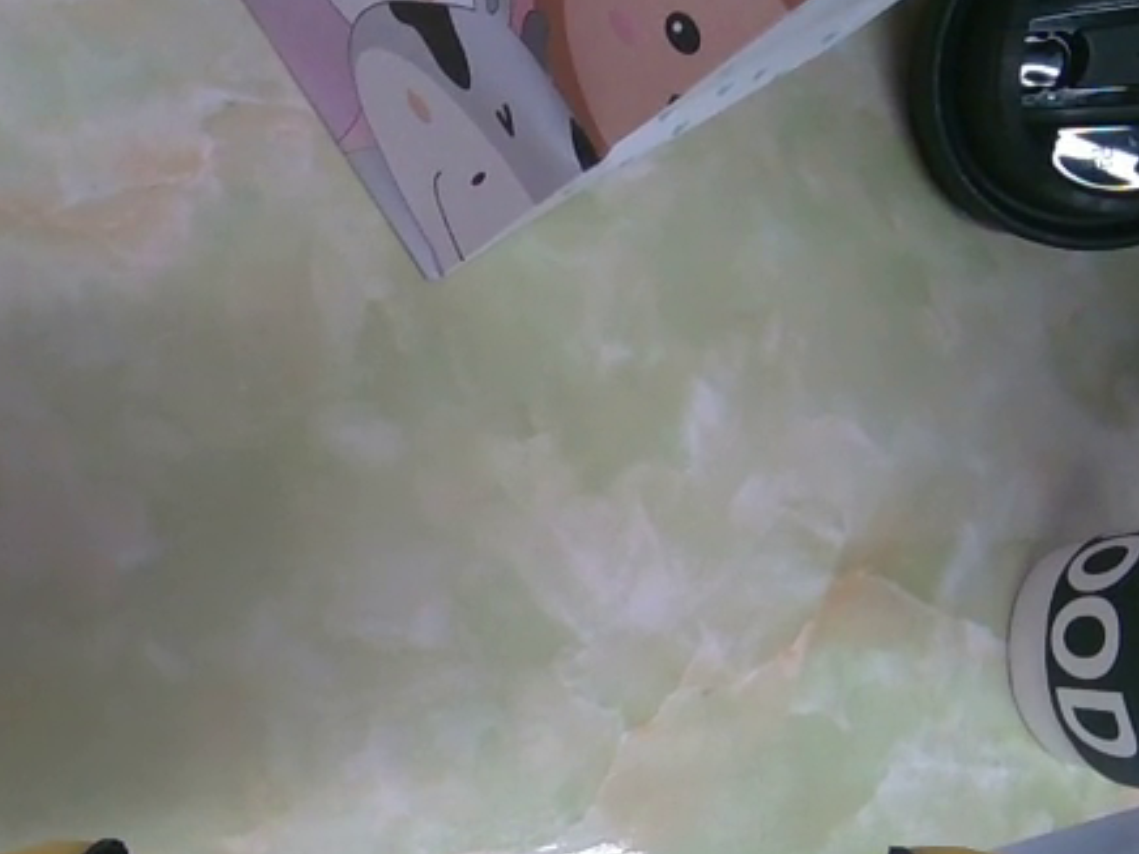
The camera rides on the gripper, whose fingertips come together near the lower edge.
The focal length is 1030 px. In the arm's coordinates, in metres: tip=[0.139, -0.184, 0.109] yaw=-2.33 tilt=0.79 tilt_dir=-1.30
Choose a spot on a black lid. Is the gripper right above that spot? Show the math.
Black lid: at (1122, 61)
Going straight down, the gripper lands at: (253, 748)
Error right in the picture ≈ 0.174 m
Error up in the picture ≈ 0.150 m
Picture right, in the arm's axes = (cos(yaw), sin(yaw)) = (cos(-2.33), sin(-2.33)) = (-0.688, -0.725)
Picture up, in the arm's axes = (-sin(yaw), cos(yaw)) = (0.725, -0.688)
Move = error right × picture right + error up × picture up = 0.174 × (-0.688, -0.725) + 0.150 × (0.725, -0.688) = (-0.011, -0.229) m
Target = tip + move = (0.139, -0.184) + (-0.011, -0.229) = (0.128, -0.413) m
Distance to move = √((-0.011)² + (-0.229)²) = 0.229 m
Lined up (within 0.02 m)? 0.229 ≥ 0.02, so no
